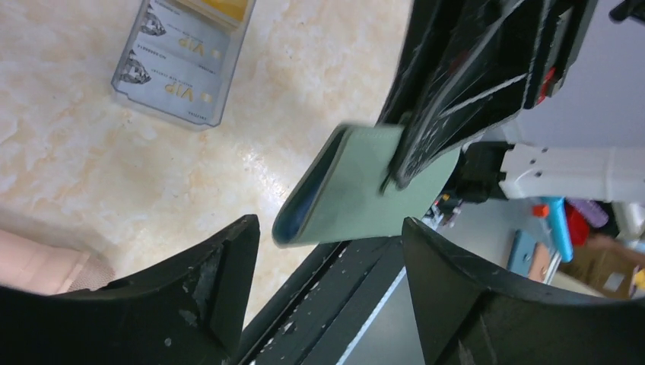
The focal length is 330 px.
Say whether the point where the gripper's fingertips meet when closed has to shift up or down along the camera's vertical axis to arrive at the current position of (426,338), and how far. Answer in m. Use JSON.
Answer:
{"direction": "down", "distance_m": 0.032}

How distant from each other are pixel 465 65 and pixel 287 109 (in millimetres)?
318

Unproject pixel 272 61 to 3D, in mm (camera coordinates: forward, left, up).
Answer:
(420, 71, 155)

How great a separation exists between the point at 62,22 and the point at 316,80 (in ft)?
0.913

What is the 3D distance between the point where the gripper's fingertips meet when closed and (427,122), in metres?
0.067

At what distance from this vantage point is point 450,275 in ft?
0.282

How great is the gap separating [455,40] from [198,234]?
33.2 cm

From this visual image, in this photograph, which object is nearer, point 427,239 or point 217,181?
point 427,239

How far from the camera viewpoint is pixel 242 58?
39.8 centimetres

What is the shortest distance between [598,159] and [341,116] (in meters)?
0.320

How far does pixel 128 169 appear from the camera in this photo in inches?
13.08

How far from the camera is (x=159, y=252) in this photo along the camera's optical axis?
0.351 m

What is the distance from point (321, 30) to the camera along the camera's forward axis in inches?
18.12

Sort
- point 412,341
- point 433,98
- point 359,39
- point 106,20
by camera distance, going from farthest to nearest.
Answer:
1. point 412,341
2. point 359,39
3. point 106,20
4. point 433,98

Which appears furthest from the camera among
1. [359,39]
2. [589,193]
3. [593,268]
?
[593,268]

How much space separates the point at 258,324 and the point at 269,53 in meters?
0.345

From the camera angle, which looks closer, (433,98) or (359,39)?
(433,98)

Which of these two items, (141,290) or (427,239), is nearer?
(141,290)

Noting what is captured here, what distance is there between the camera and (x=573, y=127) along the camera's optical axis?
687 mm

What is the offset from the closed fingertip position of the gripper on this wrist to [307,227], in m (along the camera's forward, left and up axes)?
(0.012, 0.010, -0.003)

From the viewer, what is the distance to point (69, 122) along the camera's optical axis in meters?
0.305

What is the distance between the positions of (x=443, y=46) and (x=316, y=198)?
9.0cm

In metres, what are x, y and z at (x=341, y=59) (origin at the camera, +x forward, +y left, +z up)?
(0.481, -0.021, 0.180)

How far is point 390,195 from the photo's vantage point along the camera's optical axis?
180 mm

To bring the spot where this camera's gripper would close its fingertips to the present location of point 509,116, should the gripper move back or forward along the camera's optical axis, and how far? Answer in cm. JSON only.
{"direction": "forward", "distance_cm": 2.3}

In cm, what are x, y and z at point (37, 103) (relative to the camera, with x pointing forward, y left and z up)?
(29.1, 26.0, 7.1)

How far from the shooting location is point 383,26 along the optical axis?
1.729 feet
